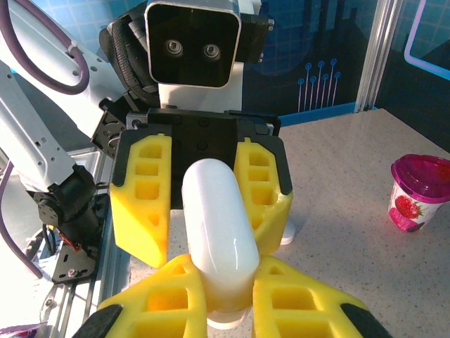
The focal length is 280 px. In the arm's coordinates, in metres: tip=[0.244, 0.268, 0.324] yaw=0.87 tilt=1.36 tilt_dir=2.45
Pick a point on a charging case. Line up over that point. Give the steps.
Charging case: pixel (214, 211)
Spot straight below the gripper: (230, 274)
Offset right in the image ≈ -0.004 m
Offset up in the image ≈ 0.012 m
Image right, in the arm's axes = (cos(yaw), sin(yaw)) = (cos(0.87), sin(0.87)) = (0.645, 0.764)
Image up, in the arm's axes = (-sin(yaw), cos(yaw)) = (-0.764, 0.645)
Move = offset right * image right + offset up * image up = -0.004 * (0.645, 0.764) + 0.012 * (-0.764, 0.645) = (-0.012, 0.005) m
New position = tip + move = (0.244, 0.268) + (-0.012, 0.005) = (0.232, 0.273) m
Distance to move = sqrt((-0.012)^2 + 0.005^2) = 0.013 m
Lined up before the move (within 0.02 m)? 0.013 < 0.02, so yes
